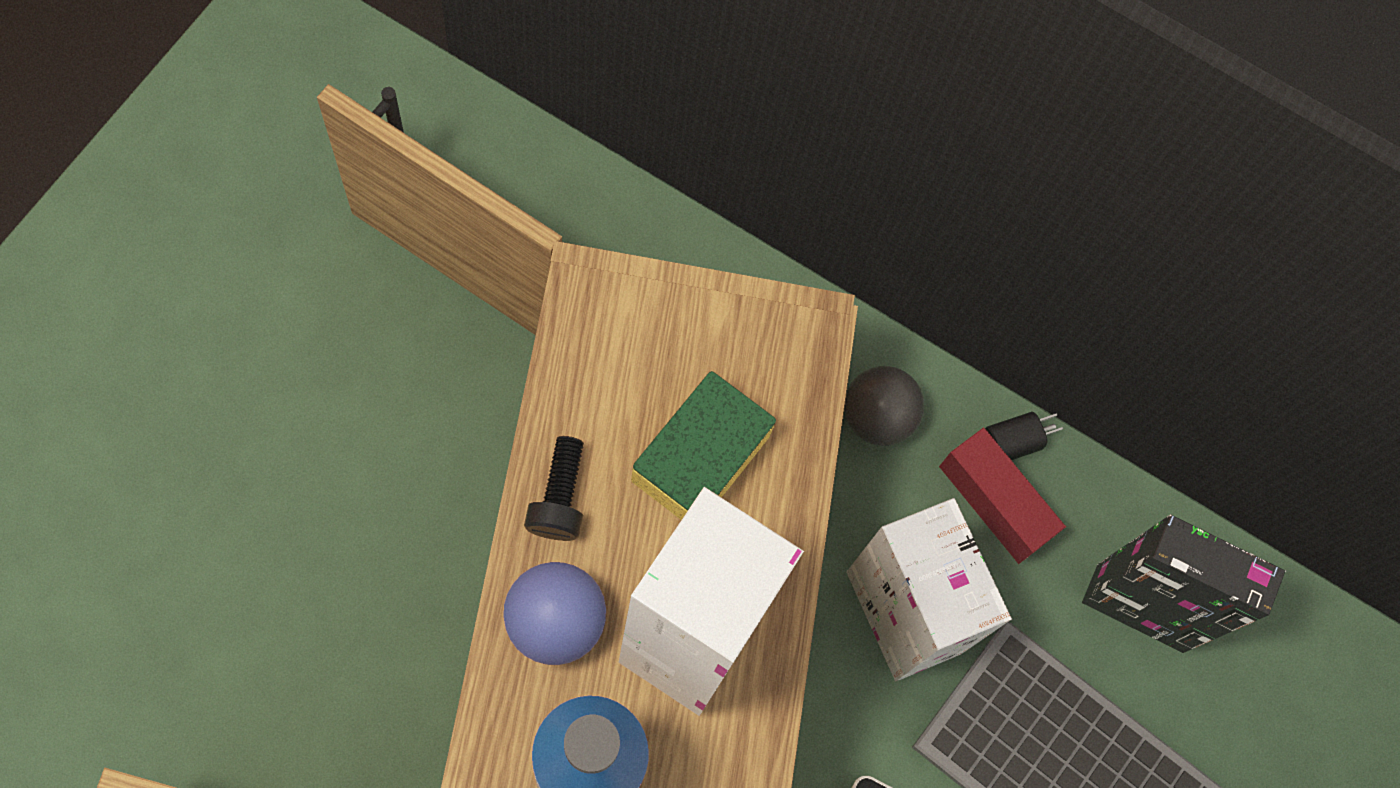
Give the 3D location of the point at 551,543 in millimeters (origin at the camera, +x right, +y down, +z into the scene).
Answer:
(-101, 102, 1084)

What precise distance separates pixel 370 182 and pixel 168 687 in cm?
42.6

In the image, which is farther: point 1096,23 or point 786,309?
point 1096,23

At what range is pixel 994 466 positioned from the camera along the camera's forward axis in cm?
129.8

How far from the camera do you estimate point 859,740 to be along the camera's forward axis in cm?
126.4

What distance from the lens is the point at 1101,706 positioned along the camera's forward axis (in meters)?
1.271

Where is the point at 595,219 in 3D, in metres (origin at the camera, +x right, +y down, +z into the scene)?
(-0.092, -0.153, 1.390)

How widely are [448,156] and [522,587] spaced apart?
518mm

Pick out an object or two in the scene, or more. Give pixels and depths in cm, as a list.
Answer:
- sponge (702, 445): 107.4 cm
- box (926, 590): 114.5 cm

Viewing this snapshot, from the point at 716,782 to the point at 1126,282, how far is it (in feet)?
2.589

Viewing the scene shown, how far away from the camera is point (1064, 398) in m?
1.894

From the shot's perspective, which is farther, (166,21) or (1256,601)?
(166,21)

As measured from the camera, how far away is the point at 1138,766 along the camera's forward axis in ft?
4.127

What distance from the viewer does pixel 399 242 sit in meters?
1.358

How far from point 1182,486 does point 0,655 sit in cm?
132.0

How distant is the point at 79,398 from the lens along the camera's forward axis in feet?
4.273

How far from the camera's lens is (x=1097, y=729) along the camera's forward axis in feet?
4.159

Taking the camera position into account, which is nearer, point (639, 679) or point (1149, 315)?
point (639, 679)
